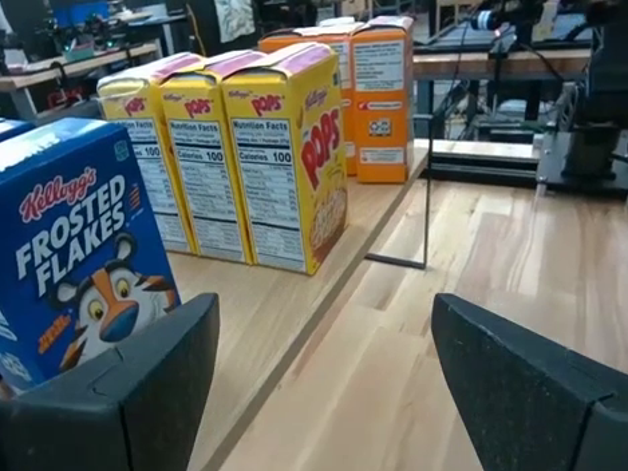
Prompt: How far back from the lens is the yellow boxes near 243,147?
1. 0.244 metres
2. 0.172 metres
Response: 1

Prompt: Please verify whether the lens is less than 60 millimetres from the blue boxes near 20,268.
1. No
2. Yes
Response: 1

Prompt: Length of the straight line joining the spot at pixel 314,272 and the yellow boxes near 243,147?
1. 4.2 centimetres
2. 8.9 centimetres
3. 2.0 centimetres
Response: 2

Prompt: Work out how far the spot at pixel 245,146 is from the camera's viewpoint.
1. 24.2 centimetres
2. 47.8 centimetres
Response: 1

